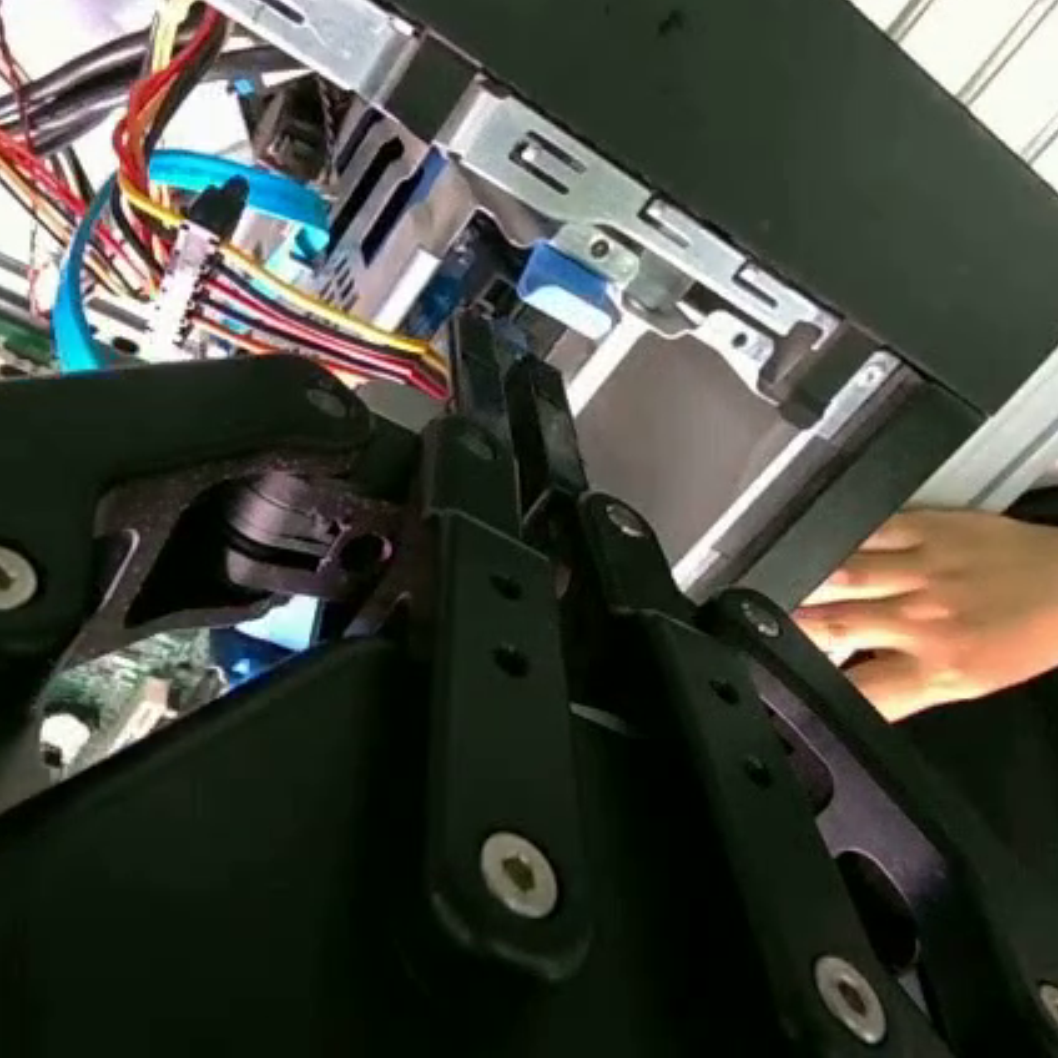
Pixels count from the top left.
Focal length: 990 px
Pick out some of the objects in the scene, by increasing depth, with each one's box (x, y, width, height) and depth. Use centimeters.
black cable: [25, 30, 122, 65], 22.6 cm
green circuit board: [47, 631, 163, 103], 40.5 cm

